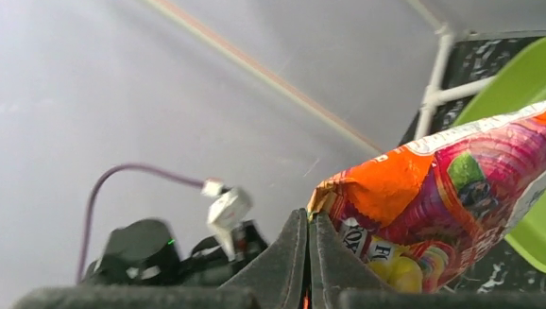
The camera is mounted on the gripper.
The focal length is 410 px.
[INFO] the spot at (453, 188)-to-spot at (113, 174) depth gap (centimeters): 67.8
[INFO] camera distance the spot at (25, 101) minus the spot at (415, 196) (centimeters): 60.7
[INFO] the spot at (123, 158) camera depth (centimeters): 81.2
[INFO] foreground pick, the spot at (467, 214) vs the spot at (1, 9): spot at (467, 214)
